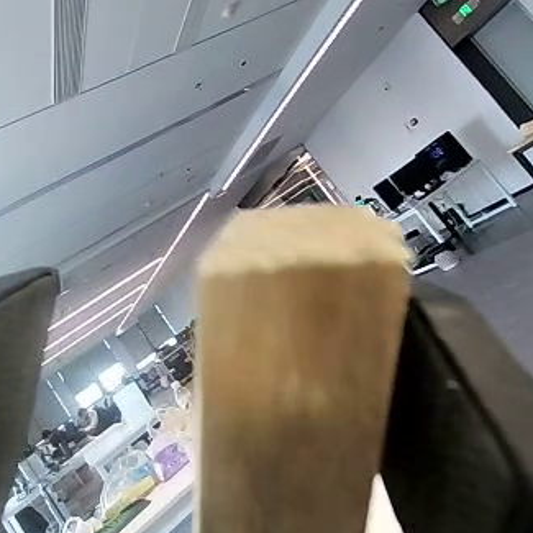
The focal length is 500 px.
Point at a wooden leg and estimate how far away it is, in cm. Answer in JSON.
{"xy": [304, 284], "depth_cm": 6.4}
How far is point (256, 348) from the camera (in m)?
0.067
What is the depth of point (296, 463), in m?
0.071
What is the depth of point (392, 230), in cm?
7.4
